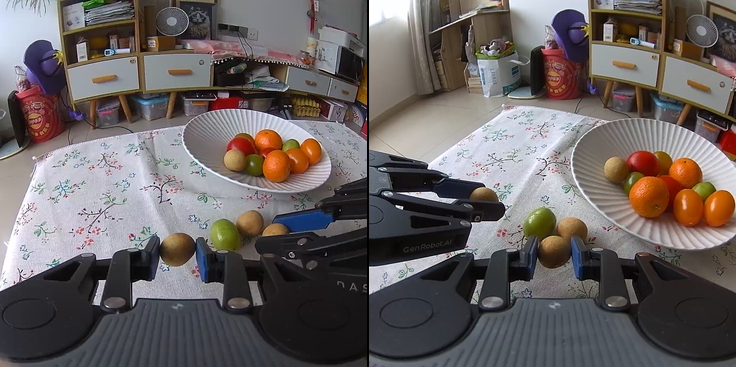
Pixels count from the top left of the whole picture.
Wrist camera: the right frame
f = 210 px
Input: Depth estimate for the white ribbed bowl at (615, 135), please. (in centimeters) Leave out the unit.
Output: 26.0
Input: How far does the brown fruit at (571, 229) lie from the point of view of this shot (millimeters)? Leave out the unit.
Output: 176
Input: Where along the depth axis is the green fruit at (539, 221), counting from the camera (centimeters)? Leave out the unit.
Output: 18.4
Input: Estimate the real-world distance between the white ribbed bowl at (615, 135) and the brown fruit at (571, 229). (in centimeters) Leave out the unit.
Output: 14.7
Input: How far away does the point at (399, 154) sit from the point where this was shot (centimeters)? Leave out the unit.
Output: 98.6
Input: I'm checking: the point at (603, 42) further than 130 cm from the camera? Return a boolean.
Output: false
